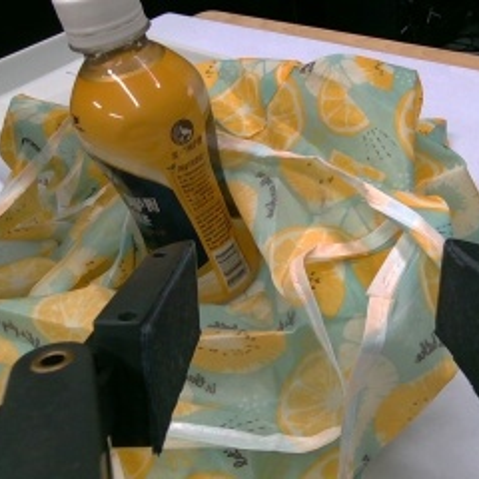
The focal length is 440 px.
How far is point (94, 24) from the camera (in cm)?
15.6
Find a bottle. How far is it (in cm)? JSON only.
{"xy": [138, 96], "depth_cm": 17.0}
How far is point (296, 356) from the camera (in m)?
0.158
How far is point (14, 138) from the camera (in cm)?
21.7
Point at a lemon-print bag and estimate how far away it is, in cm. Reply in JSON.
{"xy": [374, 366], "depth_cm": 13.3}
